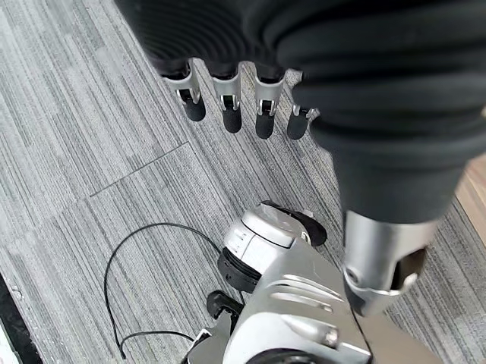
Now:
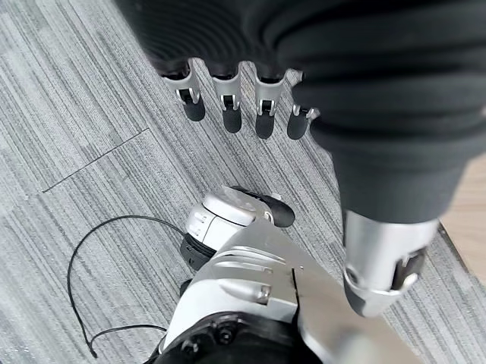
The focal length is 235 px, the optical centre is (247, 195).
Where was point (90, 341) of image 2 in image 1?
[121, 342]
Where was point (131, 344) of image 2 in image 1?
[157, 348]
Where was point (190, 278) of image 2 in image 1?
[220, 291]
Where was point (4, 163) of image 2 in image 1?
[58, 168]
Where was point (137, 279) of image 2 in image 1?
[167, 284]
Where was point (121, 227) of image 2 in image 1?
[156, 234]
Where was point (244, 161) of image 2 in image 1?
[277, 177]
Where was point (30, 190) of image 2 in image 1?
[79, 194]
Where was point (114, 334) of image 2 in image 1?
[142, 336]
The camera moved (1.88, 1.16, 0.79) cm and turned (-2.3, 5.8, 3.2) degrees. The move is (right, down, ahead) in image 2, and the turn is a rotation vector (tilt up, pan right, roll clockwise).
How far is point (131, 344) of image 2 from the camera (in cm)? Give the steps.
Match in image 1: (157, 348)
Lens distortion: small
Corrected for the turn = (157, 348) rotated by (2.3, -5.8, -3.2) degrees = (140, 347)
Parallax in x = 140 - 131 = 9 px, too small to triangulate
Depth: about 59.6 cm
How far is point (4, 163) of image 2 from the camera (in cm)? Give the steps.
Match in image 1: (58, 168)
Lens distortion: small
Corrected for the turn = (58, 168) rotated by (2.3, -5.8, -3.2) degrees = (12, 168)
Parallax in x = 12 - 4 = 8 px, too small to triangulate
Depth: about 56.8 cm
